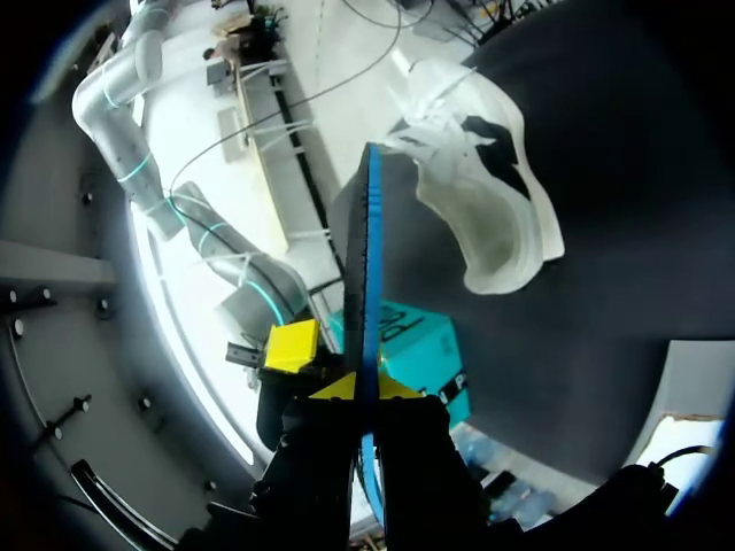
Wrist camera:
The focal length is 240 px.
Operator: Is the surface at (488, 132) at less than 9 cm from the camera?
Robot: No.
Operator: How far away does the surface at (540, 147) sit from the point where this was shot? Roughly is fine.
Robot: About 18 cm.
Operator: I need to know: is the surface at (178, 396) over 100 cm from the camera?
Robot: Yes.
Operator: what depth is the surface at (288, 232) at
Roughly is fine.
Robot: About 303 cm.
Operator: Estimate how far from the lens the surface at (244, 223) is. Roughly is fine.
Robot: About 273 cm.
